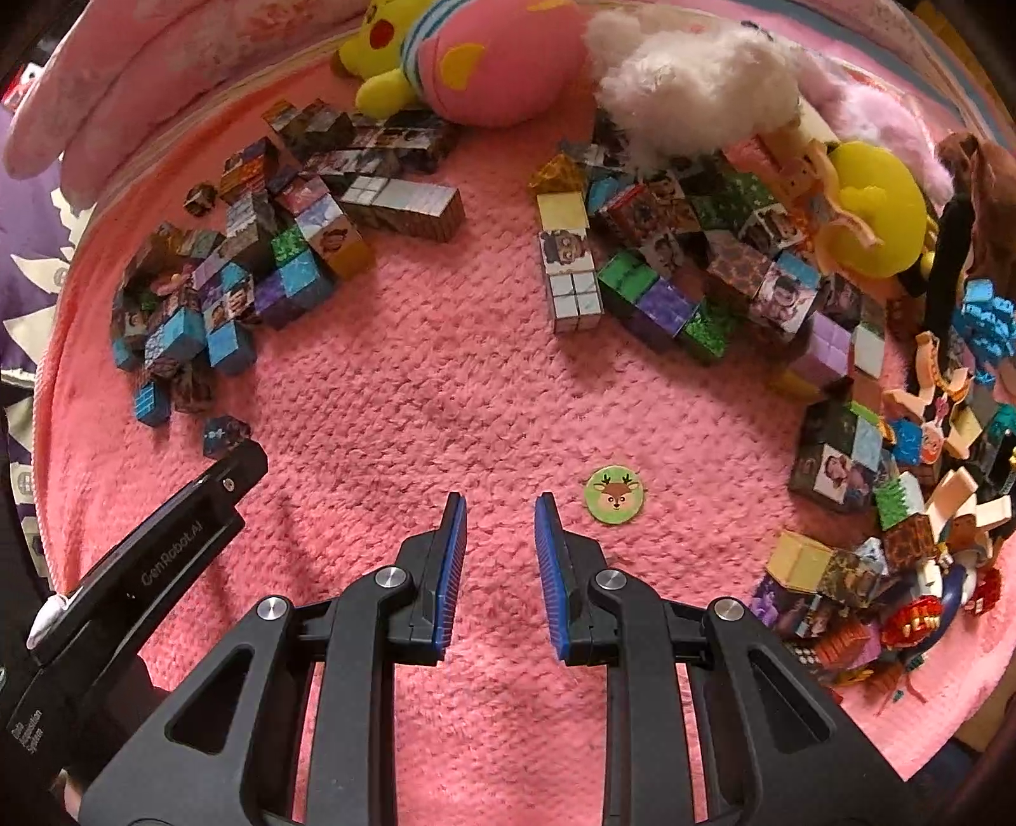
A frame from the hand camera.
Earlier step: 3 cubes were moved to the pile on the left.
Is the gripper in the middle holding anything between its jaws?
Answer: No, its jaws are empty
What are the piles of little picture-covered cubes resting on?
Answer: The cubes are resting on a pink textured blanket.
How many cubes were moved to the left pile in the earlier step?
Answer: 3 cubes
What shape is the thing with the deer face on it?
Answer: Round, like a disc
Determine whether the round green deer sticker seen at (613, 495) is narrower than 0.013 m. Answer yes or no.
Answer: No
